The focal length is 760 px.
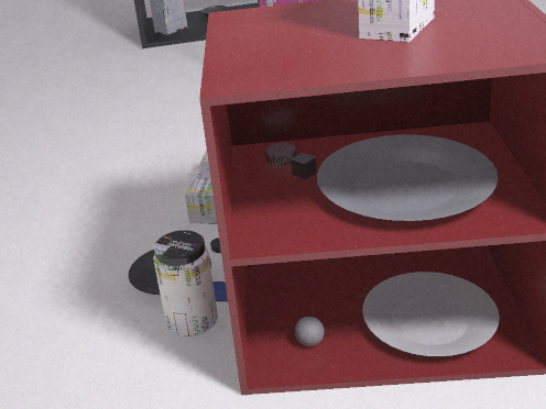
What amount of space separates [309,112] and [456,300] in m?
0.364

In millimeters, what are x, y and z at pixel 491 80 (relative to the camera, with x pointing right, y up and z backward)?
(331, 189, -1180)

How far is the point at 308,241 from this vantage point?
0.969 meters

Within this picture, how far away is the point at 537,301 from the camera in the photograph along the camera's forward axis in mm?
1074

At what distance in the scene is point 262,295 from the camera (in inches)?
48.76

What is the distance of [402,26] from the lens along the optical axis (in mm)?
916

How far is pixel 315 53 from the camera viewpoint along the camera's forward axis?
3.024ft

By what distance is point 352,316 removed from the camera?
1179 millimetres

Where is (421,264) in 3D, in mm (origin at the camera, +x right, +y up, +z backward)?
(243, -98, -1278)

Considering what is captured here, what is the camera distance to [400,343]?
43.27 inches

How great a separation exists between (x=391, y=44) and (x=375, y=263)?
46.9cm

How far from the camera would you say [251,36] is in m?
0.996

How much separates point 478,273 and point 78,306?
2.156 feet

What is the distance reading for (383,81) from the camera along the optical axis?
83.4 centimetres

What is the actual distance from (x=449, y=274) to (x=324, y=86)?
53.2 centimetres

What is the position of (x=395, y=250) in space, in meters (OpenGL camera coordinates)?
(0.150, -0.056, -0.949)
